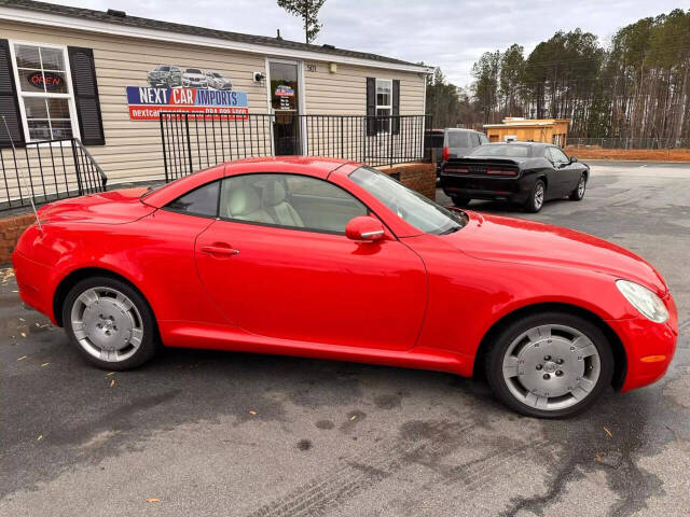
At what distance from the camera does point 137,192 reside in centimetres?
396

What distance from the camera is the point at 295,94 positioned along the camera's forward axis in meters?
11.9

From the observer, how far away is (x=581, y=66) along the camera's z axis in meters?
56.3

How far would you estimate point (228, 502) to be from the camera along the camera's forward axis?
2.21 metres

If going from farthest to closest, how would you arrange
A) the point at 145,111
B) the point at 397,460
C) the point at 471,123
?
1. the point at 471,123
2. the point at 145,111
3. the point at 397,460

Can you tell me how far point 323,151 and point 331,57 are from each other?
242 centimetres

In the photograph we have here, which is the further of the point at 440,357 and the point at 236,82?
the point at 236,82

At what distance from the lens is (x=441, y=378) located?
11.0 ft

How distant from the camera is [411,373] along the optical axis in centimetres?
343

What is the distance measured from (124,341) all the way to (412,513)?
2231 millimetres

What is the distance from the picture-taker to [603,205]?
1143cm

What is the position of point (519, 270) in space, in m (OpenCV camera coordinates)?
(0.97, 0.07, 2.74)

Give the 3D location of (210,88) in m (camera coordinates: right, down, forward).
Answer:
(-2.69, -3.41, 9.90)

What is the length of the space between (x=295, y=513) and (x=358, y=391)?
3.63ft

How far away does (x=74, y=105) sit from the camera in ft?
26.5

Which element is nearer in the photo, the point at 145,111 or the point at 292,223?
the point at 292,223

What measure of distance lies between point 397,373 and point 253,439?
1154 millimetres

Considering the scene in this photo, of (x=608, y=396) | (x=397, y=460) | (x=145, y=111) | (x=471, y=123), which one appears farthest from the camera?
(x=471, y=123)

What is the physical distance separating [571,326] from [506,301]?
0.39m

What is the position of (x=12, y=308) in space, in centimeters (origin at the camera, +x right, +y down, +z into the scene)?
(-318, 48, 472)

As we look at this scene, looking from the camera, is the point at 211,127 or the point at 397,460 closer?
the point at 397,460

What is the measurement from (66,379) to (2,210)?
4.27 metres

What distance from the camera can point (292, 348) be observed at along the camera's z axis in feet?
10.2
